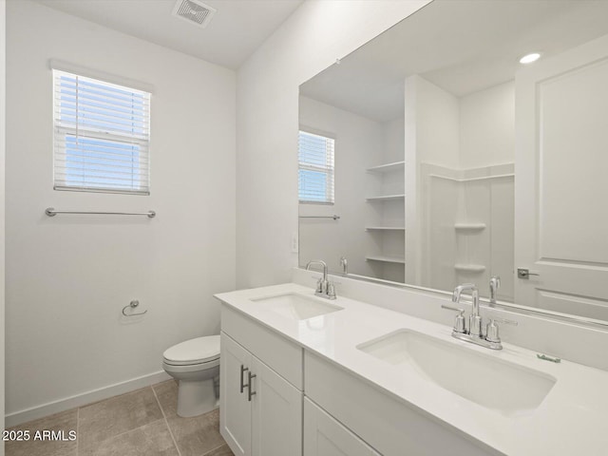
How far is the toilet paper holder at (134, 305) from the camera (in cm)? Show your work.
Edge pixels: (121, 311), (147, 310)
True span ≈ 20.0 cm
Span in the image = √((147 − 121)² + (311 − 310)²) = 26 px
Focal length ≈ 290 px
Depth = focal length × true span ÷ span in the image = 290 × 20.0 ÷ 26 = 223.1 cm
